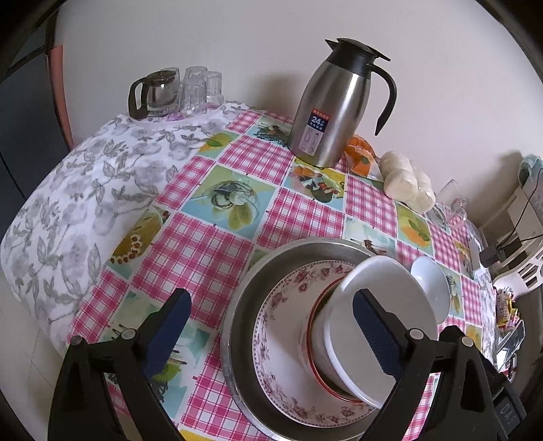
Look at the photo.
1. Distance of the spot at x=306, y=346 relative to the floral plate at x=282, y=339? Reply in plain English.
Somewhere around 6.2 cm.
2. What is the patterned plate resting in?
The patterned plate is resting in a round metal pan.
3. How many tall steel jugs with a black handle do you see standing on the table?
There is one tall steel jug with a black handle.
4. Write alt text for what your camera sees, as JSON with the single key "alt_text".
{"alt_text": "Black gripper fingers reaching toward dishes in a round metal pan on a table with a pink checked cloth, with a steel jug behind."}
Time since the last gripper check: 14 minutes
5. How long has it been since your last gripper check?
It has been 14 minutes since the last gripper check.
